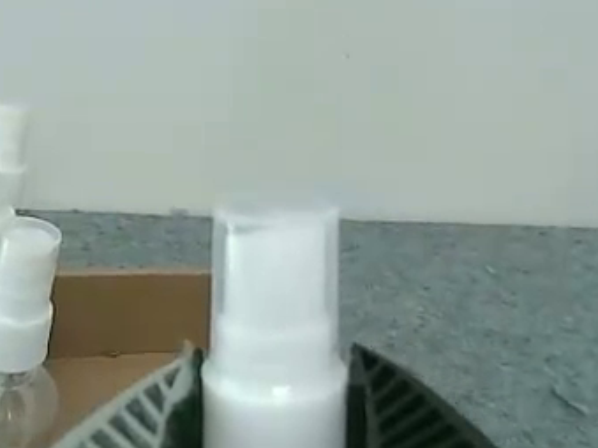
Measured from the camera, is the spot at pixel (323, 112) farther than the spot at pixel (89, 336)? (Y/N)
Y
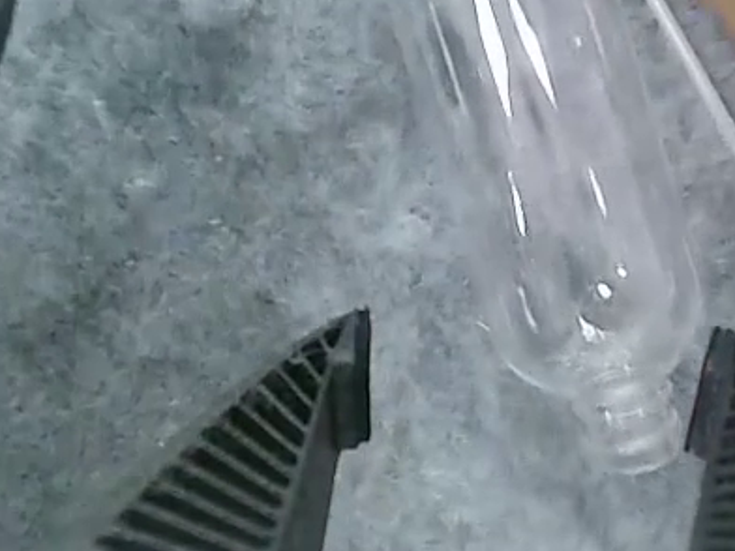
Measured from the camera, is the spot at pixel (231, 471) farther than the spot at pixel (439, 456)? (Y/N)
N
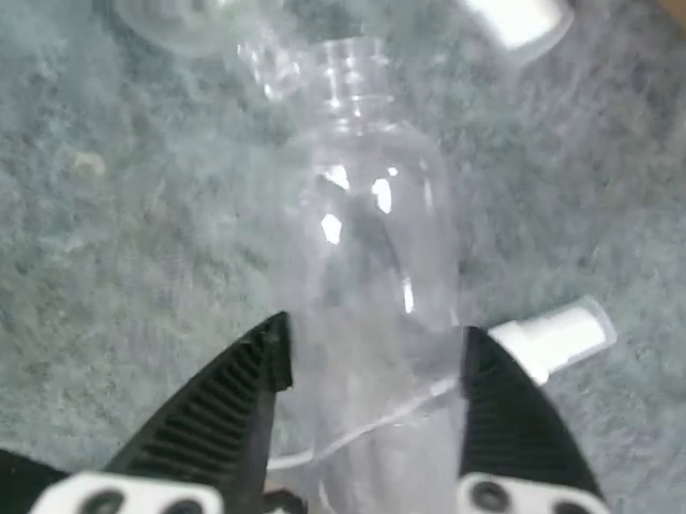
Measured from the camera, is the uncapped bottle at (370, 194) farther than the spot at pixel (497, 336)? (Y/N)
N
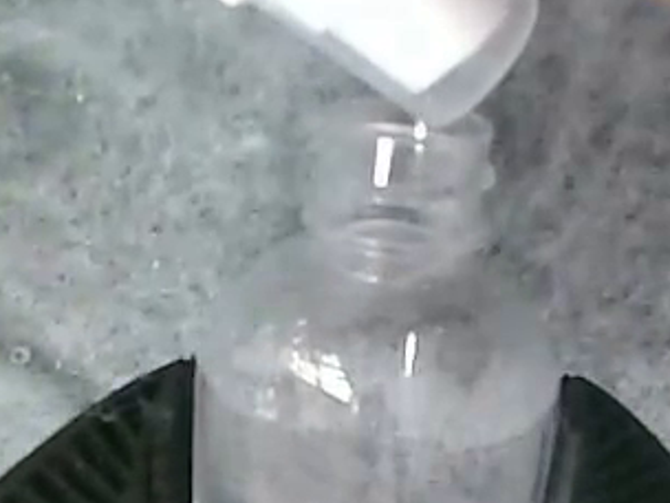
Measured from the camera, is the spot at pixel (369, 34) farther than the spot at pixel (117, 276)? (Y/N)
N
